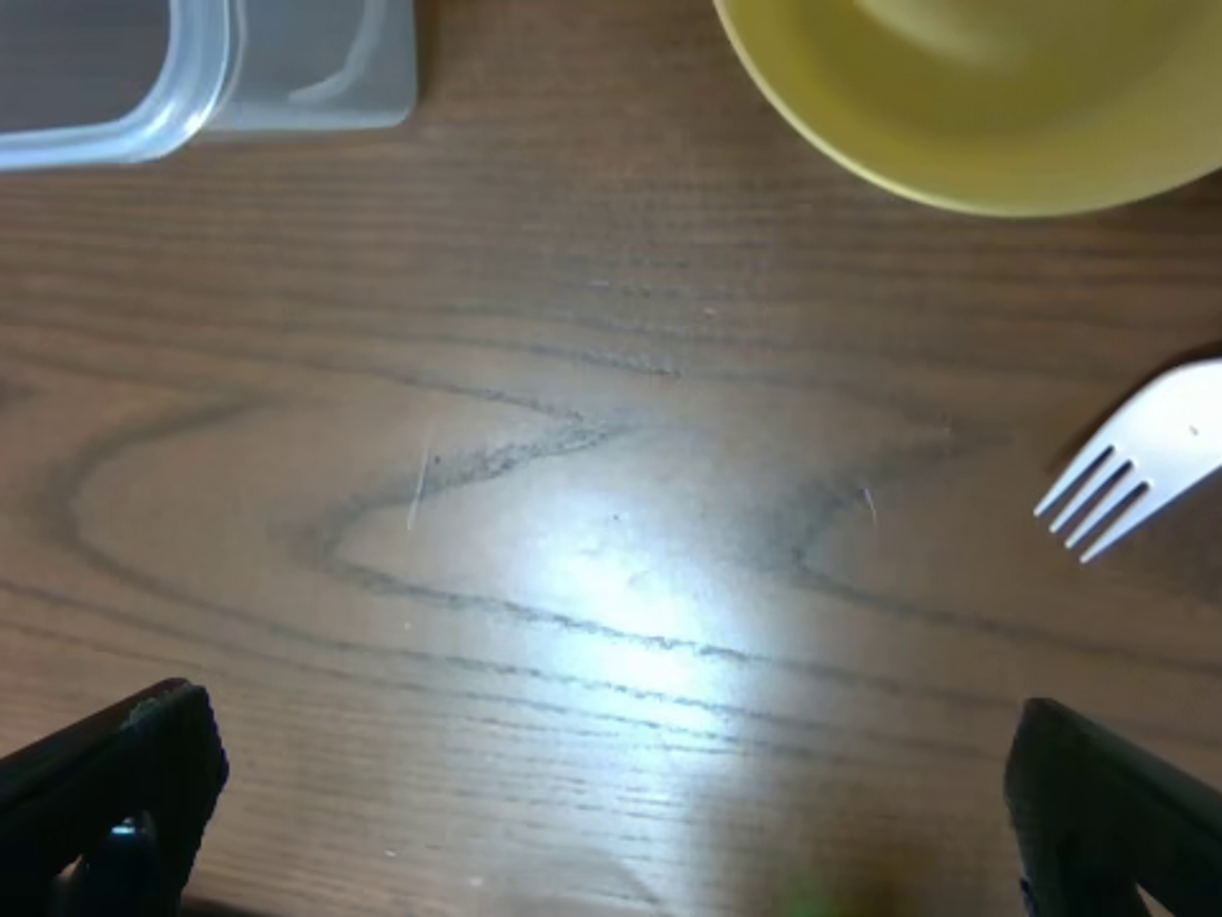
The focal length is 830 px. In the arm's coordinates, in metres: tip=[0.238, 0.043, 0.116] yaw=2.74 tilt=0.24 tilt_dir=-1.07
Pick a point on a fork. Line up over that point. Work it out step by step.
Fork: pixel (1195, 419)
Going straight down, the gripper lands at: (697, 453)
Offset right in the picture ≈ 0.113 m
Offset up in the picture ≈ 0.018 m
Picture right, in the arm's axes = (cos(yaw), sin(yaw)) = (cos(2.74), sin(2.74)) = (-0.920, 0.391)
Picture up, in the arm's axes = (-sin(yaw), cos(yaw)) = (-0.391, -0.920)
Move = offset right × picture right + offset up × picture up = 0.113 × (-0.920, 0.391) + 0.018 × (-0.391, -0.920) = (-0.111, 0.028) m
Goal = tip + move = (0.238, 0.043) + (-0.111, 0.028) = (0.127, 0.071) m
Length of the move = √((-0.111)² + 0.028²) = 0.114 m
Already lined up (within 0.02 m)? 0.114 ≥ 0.02, so no
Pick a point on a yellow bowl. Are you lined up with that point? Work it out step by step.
Yellow bowl: pixel (1006, 105)
Going straight down, the gripper lands at: (697, 453)
Offset right in the picture ≈ 0.064 m
Offset up in the picture ≈ 0.085 m
Picture right, in the arm's axes = (cos(yaw), sin(yaw)) = (cos(2.74), sin(2.74)) = (-0.920, 0.391)
Picture up, in the arm's axes = (-sin(yaw), cos(yaw)) = (-0.391, -0.920)
Move = offset right × picture right + offset up × picture up = 0.064 × (-0.920, 0.391) + 0.085 × (-0.391, -0.920) = (-0.092, -0.053) m
Goal = tip + move = (0.238, 0.043) + (-0.092, -0.053) = (0.146, -0.010) m
Length of the move = √((-0.092)² + (-0.053)²) = 0.106 m
Lined up (within 0.02 m)? 0.106 ≥ 0.02, so no
